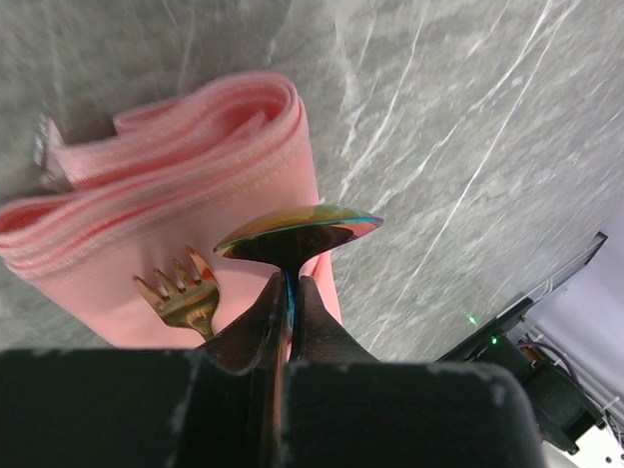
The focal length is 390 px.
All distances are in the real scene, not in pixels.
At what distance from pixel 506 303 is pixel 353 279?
1.277 ft

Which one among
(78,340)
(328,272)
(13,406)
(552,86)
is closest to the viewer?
(13,406)

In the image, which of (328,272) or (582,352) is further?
(582,352)

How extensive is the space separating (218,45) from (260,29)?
13 mm

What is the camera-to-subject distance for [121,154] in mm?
95

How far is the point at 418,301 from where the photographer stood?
1.046 feet

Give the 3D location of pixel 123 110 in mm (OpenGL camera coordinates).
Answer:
(-49, 32, -100)

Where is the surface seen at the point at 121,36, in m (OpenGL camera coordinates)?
(-0.044, 0.046, -0.090)

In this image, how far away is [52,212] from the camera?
0.09m

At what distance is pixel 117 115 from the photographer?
100mm

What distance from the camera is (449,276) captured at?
32.5 centimetres

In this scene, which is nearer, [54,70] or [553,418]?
[54,70]

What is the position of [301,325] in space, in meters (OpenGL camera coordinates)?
(-0.003, -0.022, -0.092)

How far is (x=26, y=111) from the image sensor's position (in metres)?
0.09

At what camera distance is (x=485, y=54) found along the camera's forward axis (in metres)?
0.17

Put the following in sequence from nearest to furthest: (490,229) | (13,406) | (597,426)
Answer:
(13,406) < (490,229) < (597,426)

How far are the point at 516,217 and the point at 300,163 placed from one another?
27.8 centimetres

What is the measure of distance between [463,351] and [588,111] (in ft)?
1.18

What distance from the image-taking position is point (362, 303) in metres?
0.26

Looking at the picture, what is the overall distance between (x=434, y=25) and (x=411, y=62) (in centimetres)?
1.4

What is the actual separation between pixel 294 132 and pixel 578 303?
0.84 metres

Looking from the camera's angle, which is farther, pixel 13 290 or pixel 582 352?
pixel 582 352

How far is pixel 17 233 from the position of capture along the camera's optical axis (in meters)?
0.09
